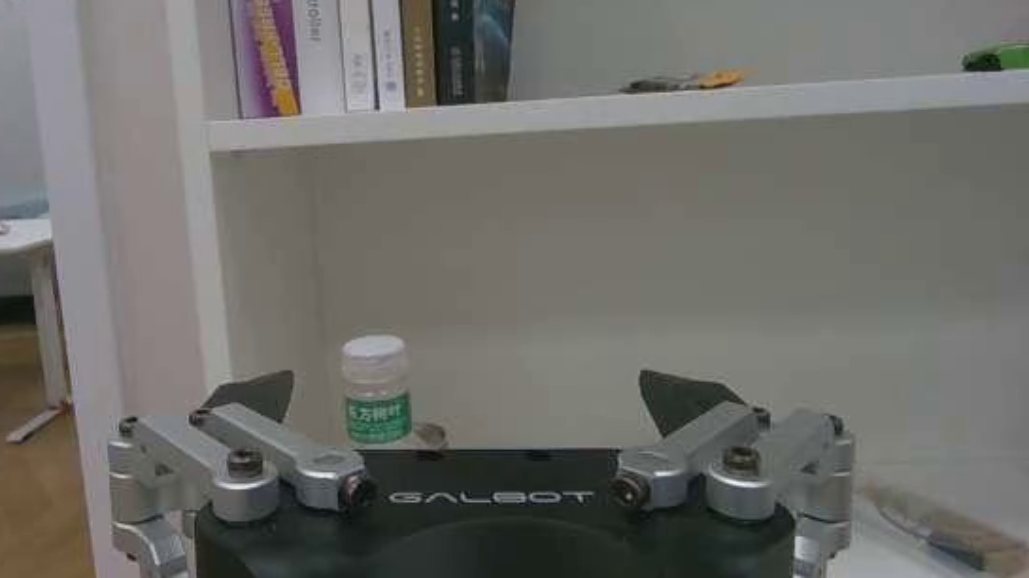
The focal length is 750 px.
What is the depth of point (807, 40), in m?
0.64
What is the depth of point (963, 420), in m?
0.67
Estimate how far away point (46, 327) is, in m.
2.92
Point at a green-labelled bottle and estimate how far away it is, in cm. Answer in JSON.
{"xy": [374, 391], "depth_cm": 44.8}
